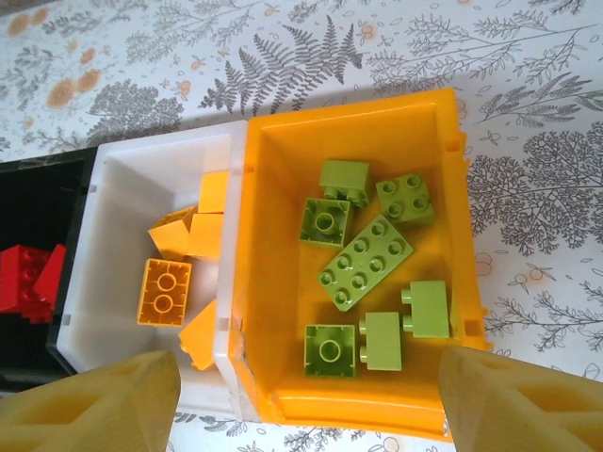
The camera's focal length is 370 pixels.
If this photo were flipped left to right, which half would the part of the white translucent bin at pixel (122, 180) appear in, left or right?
right
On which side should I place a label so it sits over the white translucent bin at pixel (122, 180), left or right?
left
